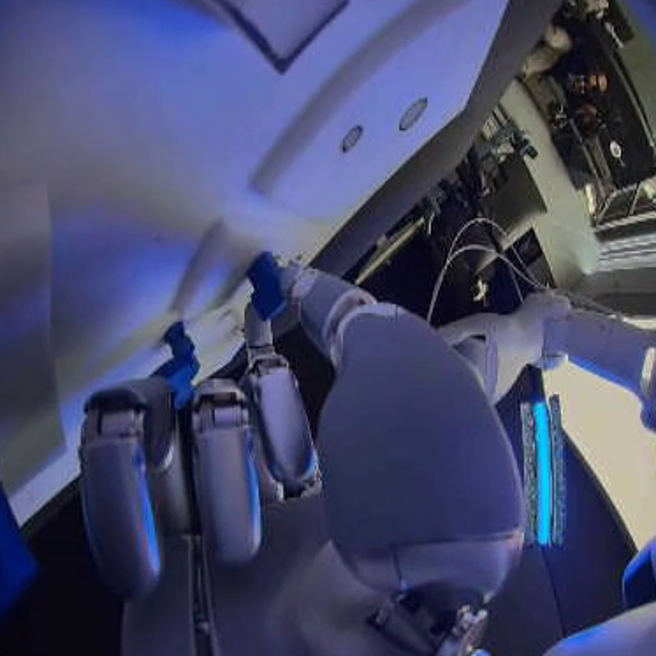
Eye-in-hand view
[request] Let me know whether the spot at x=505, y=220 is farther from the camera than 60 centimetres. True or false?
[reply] true
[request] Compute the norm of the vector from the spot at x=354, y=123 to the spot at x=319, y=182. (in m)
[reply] Somewhere around 0.032 metres.
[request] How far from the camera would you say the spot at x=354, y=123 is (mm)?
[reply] I'd estimate 90 millimetres.
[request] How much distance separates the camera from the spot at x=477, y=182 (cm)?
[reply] Roughly 53.4 centimetres from the viewpoint.
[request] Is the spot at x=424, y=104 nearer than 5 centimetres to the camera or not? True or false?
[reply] false
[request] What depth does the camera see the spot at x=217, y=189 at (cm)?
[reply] The spot at x=217, y=189 sits about 7.6 centimetres away.
